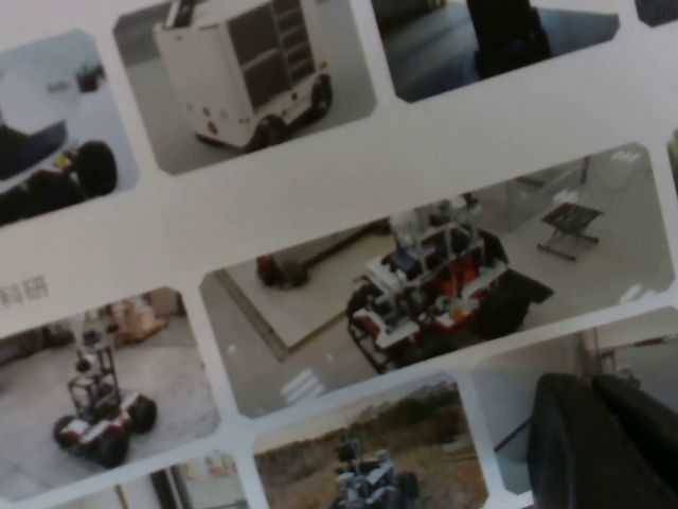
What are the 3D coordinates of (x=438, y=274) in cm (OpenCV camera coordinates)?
(2.0, 0.2, 12.1)

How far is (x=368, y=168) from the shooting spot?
0.388 feet

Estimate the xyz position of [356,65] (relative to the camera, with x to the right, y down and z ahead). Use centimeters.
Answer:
(0.4, -3.6, 11.7)

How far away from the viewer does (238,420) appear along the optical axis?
0.389ft

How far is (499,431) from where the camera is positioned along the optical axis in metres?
0.124

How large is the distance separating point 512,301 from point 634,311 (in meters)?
0.024

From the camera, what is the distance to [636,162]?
0.397 ft

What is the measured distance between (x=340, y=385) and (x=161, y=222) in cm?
4.5

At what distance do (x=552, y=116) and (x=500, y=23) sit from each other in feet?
0.064

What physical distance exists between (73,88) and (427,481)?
9.7cm

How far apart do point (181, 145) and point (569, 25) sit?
0.074 metres

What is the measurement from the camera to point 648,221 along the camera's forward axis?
0.402 ft

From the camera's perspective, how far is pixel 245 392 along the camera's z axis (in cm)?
11.9

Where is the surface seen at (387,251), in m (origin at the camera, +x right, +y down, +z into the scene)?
(0.010, -0.002, 0.120)

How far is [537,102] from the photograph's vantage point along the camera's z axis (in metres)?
0.120

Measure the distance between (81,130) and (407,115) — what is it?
58 mm

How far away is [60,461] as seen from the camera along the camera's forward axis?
4.47 inches

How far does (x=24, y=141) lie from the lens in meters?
0.113
